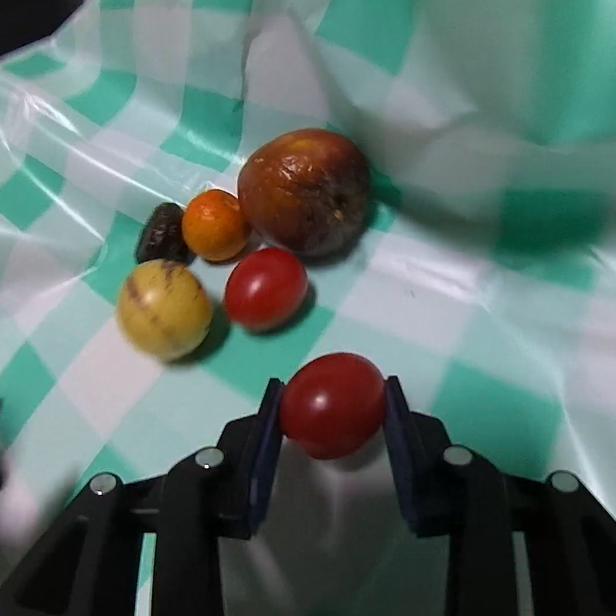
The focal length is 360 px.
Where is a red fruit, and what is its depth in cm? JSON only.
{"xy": [331, 410], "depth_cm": 10.1}
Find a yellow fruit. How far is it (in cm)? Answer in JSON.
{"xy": [165, 309], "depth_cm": 13.3}
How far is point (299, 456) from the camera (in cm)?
12.9
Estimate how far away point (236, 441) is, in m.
0.086
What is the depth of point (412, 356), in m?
0.153
